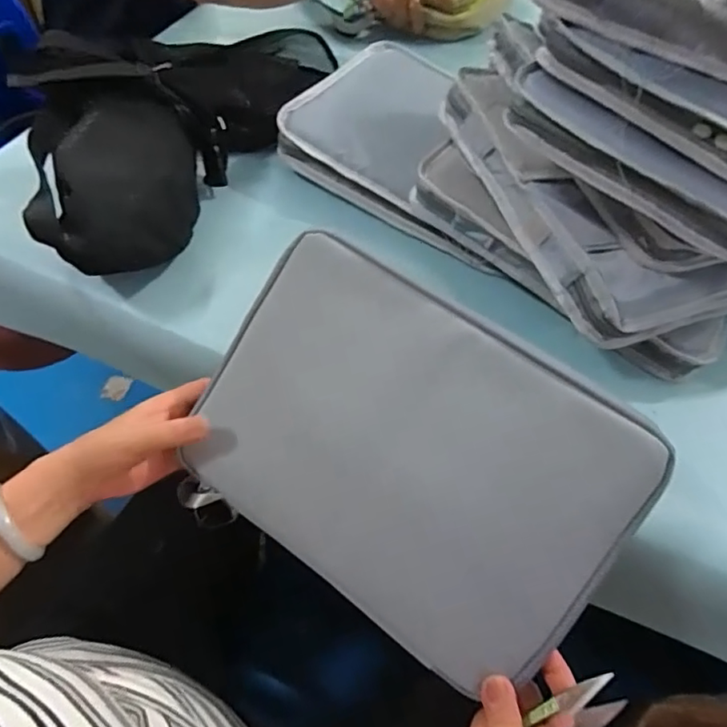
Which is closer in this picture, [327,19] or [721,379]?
[721,379]

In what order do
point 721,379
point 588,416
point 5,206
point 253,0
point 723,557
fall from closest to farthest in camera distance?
point 588,416 < point 723,557 < point 721,379 < point 5,206 < point 253,0

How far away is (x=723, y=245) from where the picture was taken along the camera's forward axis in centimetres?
37.3

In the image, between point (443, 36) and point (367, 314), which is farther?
point (443, 36)

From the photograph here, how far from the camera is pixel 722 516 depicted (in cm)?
40.2

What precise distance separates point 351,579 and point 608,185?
0.354 metres

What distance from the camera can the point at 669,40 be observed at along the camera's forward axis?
1.219 feet

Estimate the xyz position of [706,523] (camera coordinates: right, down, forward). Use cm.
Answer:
(26.0, 12.1, 40.0)

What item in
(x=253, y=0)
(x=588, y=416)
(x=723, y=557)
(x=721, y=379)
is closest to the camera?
(x=588, y=416)

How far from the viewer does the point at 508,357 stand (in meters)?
0.363

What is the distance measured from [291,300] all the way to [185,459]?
0.157m

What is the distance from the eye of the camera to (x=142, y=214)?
1.485 ft

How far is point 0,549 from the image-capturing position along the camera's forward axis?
0.388 meters

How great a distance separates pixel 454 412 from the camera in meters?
0.376

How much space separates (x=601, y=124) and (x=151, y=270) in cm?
41.5

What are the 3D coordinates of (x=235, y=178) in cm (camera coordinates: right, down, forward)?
(-14.6, -21.1, 60.1)

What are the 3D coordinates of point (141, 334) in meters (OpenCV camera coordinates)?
(-0.212, -0.028, 0.503)

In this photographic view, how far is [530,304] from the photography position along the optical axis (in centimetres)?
51.3

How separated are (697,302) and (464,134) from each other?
25.8cm

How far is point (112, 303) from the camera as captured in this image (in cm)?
50.0

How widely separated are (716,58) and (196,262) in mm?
463

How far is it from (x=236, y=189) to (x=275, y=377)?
277 mm

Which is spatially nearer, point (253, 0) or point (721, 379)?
point (721, 379)
